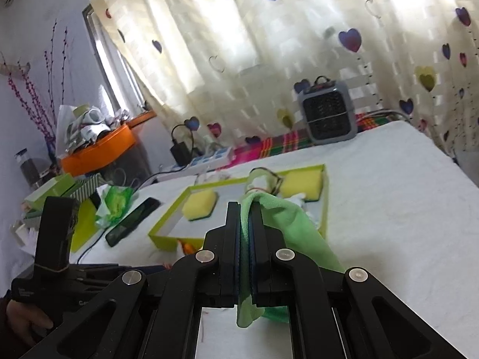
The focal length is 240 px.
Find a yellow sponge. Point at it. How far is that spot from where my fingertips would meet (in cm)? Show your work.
Where the fingertips would meet: at (242, 213), depth ≈ 12.9 cm
Yellow sponge: at (198, 206), depth ≈ 39.5 cm
Forward = object depth − fingertip depth = 39.5 − 12.9 = 26.6 cm
Right of the fingertips ≈ -7.3 cm
Down from the fingertips ≈ 6.2 cm
Straight-line distance = √(forward² + right² + down²) = √(26.6² + (-7.3)² + 6.2²) = 28.3 cm
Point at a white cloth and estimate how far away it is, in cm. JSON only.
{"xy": [408, 218], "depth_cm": 22.1}
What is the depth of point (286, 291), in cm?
6.4
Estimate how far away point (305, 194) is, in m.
0.322
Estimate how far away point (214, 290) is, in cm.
6.6
